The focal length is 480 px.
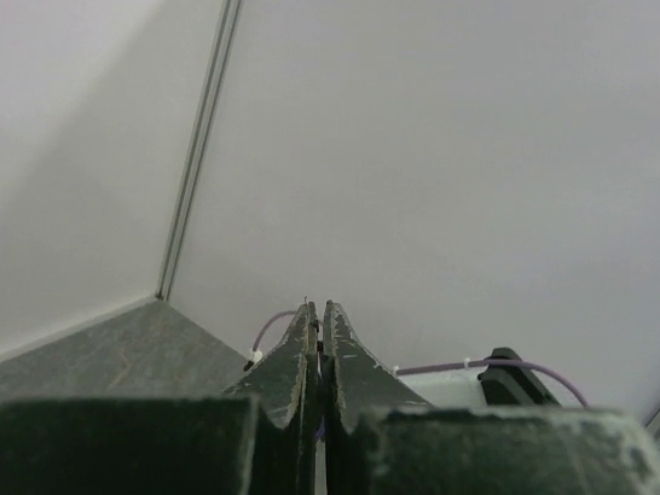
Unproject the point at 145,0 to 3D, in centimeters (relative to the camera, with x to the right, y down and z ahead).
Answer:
(-31.2, -41.9, 80.0)

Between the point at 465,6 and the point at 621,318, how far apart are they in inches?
22.18

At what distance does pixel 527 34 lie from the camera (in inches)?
29.07

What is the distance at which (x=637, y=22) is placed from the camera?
67.4cm

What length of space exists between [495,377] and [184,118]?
80.9cm

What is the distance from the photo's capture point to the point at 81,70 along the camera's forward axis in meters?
0.759

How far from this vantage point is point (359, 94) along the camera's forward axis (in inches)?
34.59

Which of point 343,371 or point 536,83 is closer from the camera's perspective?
point 343,371

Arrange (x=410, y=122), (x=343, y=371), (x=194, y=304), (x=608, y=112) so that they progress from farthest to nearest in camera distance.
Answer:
(x=194, y=304)
(x=410, y=122)
(x=608, y=112)
(x=343, y=371)

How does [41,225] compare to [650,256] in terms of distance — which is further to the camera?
[41,225]

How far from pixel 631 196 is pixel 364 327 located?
0.524 metres

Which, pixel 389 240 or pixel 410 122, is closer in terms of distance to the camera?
pixel 410 122

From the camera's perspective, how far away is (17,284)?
830mm

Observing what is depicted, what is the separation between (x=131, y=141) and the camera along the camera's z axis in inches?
35.78

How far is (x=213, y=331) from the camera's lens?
1.150 meters

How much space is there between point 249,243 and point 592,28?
0.743 metres

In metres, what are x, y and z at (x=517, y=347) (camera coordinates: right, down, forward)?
(0.334, 0.178, 0.840)

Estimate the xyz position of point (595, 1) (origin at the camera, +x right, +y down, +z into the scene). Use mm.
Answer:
(387, -359, 691)

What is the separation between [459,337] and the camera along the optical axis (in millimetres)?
885

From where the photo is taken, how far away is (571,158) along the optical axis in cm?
74.4

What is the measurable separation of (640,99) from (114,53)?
830 mm

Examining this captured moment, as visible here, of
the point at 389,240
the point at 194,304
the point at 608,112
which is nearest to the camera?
the point at 608,112

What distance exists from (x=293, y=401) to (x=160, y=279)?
1.183 metres
